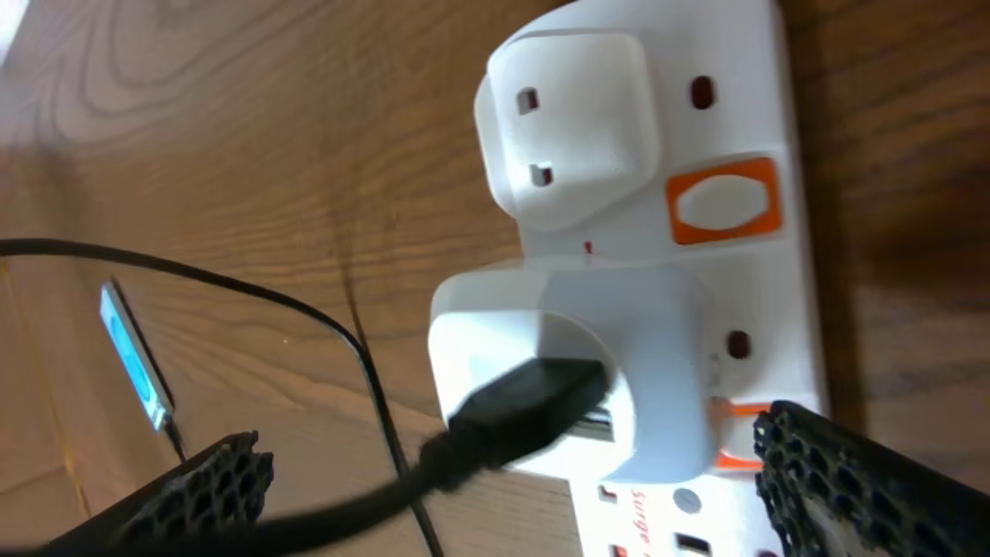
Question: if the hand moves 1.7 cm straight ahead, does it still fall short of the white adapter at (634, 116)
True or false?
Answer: true

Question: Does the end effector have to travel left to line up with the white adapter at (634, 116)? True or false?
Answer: false

